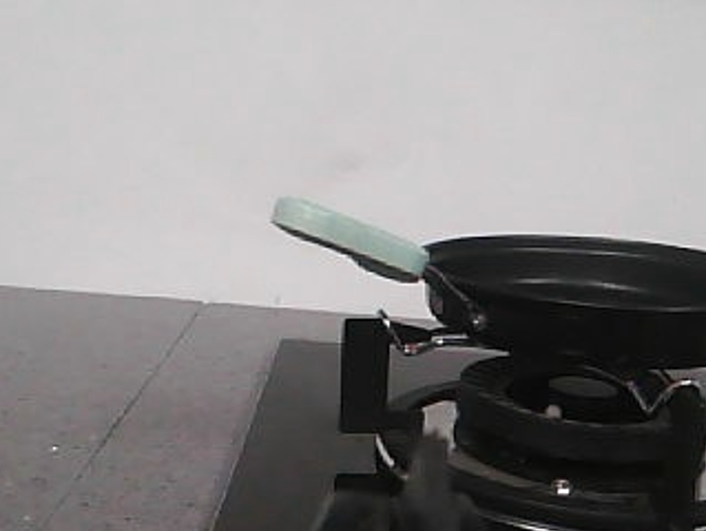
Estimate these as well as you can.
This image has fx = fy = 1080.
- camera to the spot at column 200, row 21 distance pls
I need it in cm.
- 70.4 centimeters
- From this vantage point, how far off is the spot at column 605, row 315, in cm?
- 37.4 centimeters
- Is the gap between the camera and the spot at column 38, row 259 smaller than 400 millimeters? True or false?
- False
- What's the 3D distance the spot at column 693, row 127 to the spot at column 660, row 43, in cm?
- 5.9 centimeters
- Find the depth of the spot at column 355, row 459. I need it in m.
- 0.467 meters
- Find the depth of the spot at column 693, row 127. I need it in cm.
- 71.3 centimeters
